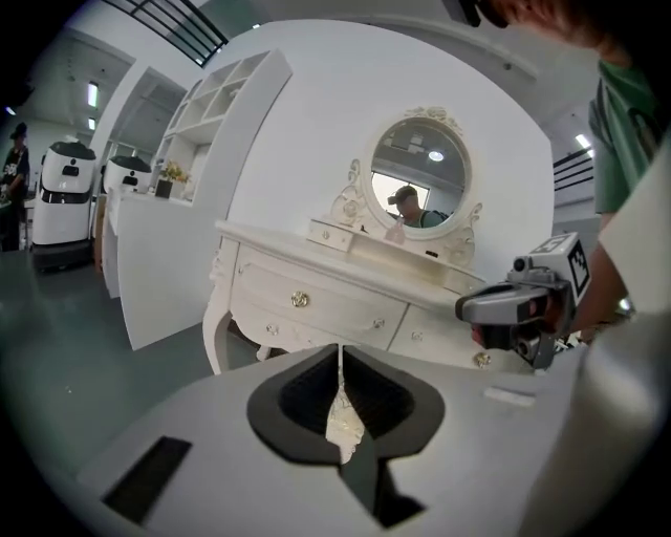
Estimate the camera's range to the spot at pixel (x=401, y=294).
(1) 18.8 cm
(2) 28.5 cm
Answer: 2
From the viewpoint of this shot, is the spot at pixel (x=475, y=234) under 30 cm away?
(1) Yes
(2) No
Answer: 2
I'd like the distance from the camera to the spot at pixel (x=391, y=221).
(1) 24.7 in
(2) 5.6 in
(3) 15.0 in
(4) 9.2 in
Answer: 1
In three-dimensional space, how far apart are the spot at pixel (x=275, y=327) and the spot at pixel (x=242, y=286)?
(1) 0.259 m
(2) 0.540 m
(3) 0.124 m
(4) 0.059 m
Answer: 3
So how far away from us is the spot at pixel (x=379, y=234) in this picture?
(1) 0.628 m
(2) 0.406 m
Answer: 1
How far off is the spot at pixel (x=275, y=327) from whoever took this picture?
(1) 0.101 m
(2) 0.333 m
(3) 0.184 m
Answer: 2
